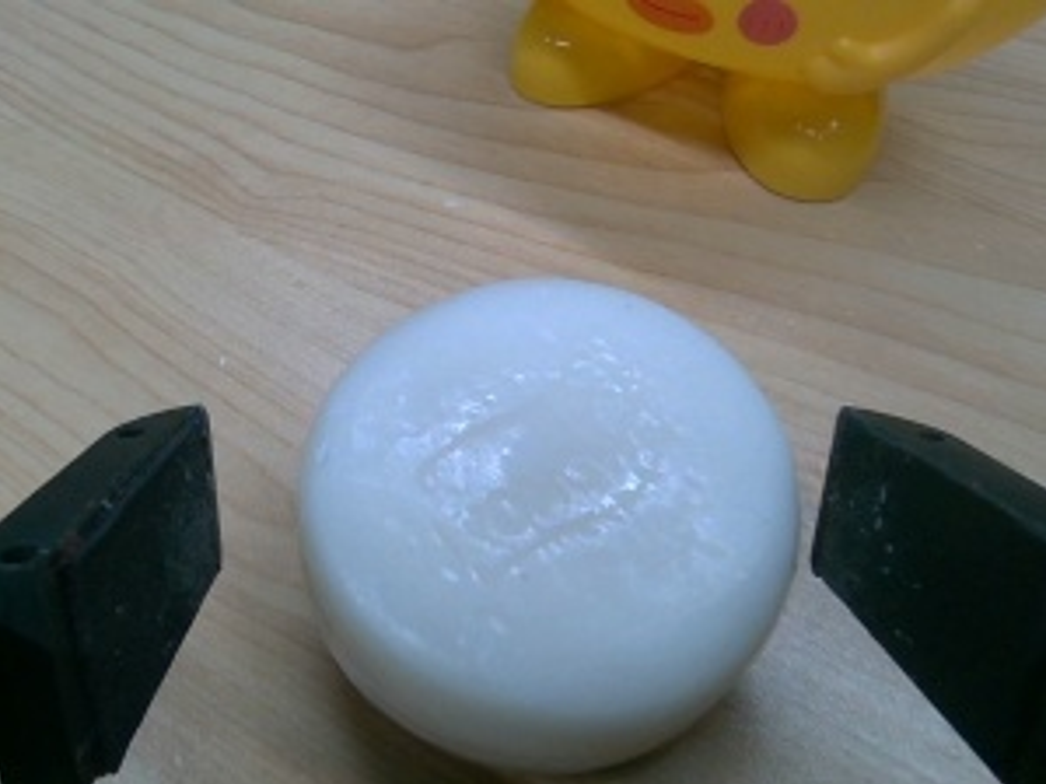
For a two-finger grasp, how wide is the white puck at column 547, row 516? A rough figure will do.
6 centimetres.
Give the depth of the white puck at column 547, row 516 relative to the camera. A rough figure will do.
9 centimetres.
